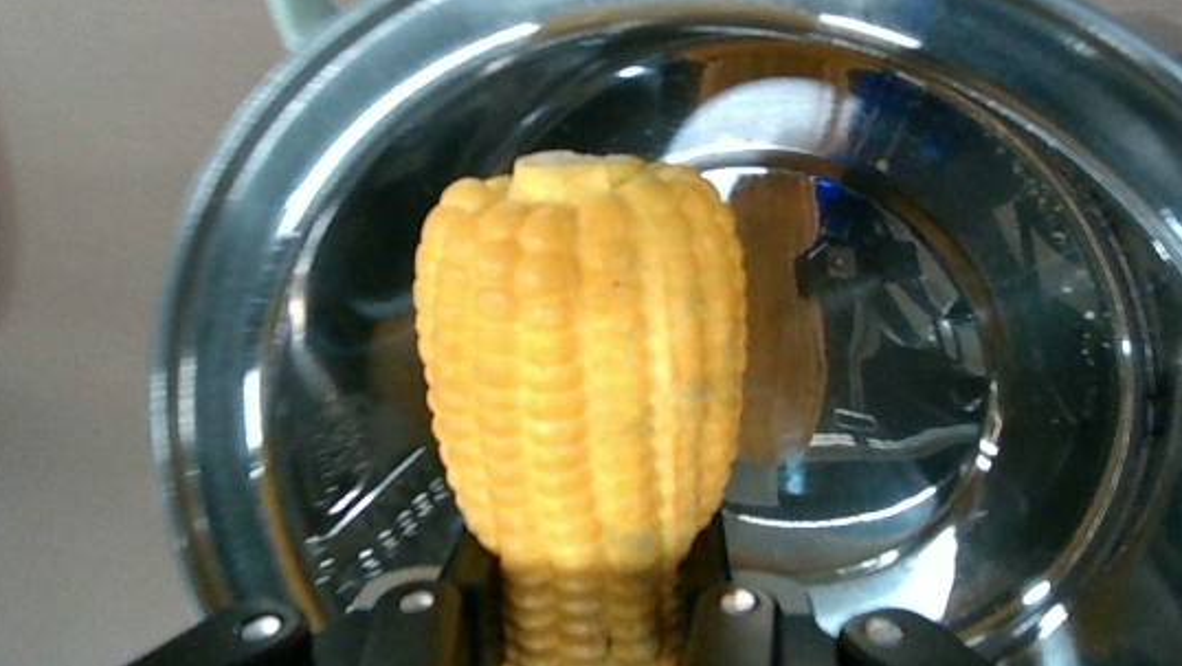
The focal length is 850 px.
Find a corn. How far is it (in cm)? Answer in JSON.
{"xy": [578, 361], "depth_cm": 11.2}
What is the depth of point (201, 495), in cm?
19.1
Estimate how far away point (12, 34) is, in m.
0.34
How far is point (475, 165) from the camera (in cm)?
19.6
